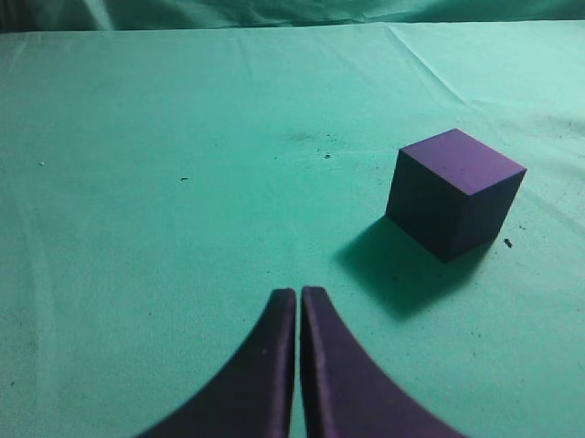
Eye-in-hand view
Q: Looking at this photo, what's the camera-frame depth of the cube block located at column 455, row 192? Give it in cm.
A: Its depth is about 27.6 cm.
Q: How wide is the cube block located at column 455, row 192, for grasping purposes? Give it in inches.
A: Around 3.3 in across.
